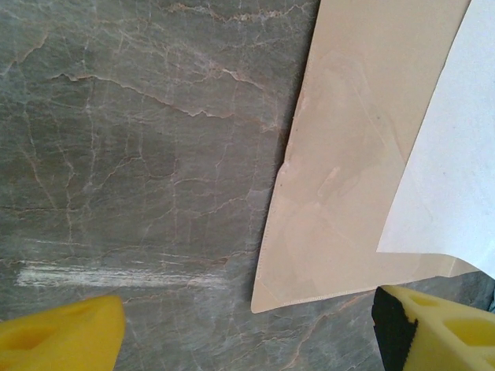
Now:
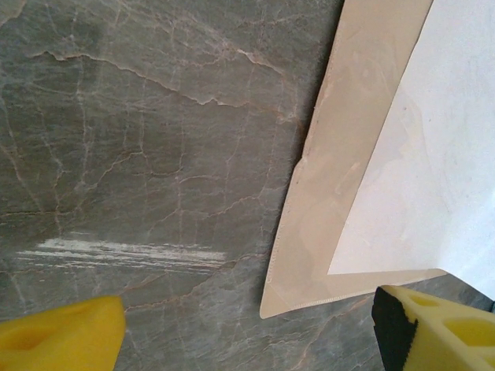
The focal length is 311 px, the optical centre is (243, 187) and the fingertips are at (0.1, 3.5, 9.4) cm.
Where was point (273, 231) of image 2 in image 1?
[261, 230]
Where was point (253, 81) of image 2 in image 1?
[237, 95]
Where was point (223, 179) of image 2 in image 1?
[213, 181]
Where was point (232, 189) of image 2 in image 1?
[222, 190]
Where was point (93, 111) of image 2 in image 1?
[100, 122]
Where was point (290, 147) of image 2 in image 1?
[273, 153]
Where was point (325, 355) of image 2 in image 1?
[318, 355]
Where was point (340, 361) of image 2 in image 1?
[333, 362]
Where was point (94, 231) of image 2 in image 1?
[100, 227]
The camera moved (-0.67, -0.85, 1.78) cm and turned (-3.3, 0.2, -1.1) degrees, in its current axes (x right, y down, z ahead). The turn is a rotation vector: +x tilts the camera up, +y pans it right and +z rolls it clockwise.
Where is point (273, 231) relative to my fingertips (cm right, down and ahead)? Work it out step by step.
In image 1: (261, 230)
Lens distortion: small
With the camera's turn undone = (261, 230) rotated by (3.3, -0.2, 1.1) degrees = (259, 212)
Parallax in y = 212 - 231 = -19 px
Pixels from centre = 212 - 187 = 25 px
Depth = (focal length · move down - pixels from centre · move ahead) / parallax = (311 · (-0.85) - 25 · 1.78) / (-19) = (-264.35 - 44.5) / (-19) = -308.85 / (-19) = 16.3 cm
Right of the camera = (x - centre x) · depth / focal length = (273 - 243) · 16.3 / 311 = 1.6 cm
Down from the camera = (y - centre y) · depth / focal length = (231 - 187) · 16.3 / 311 = 2.3 cm
Offset = (right, down, depth) - fingertips = (1.6, 2.3, 16.3) - (0.1, 3.5, 9.4) = (1.5, -1.2, 6.9) cm
If I closed now, would that point be between the fingertips? no
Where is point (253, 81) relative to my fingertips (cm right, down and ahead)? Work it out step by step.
In image 1: (237, 95)
Lens distortion: small
With the camera's turn undone = (237, 95) rotated by (3.3, -0.2, 1.1) degrees = (238, 75)
Parallax in x = 238 - 253 = -15 px
Pixels from centre = 238 - 243 = -5 px
Depth = (focal length · move right - pixels from centre · move ahead) / parallax = (311 · (-0.67) - (-5) · 1.78) / (-15) = (-208.37 - (-8.9)) / (-15) = -199.47 / (-15) = 13.3 cm
Right of the camera = (x - centre x) · depth / focal length = (253 - 243) · 13.3 / 311 = 0.4 cm
Down from the camera = (y - centre y) · depth / focal length = (81 - 187) · 13.3 / 311 = -4.5 cm
Offset = (right, down, depth) - fingertips = (0.4, -4.5, 13.3) - (0.1, 3.5, 9.4) = (0.3, -8.0, 3.9) cm
If I closed now, would that point be between the fingertips? no
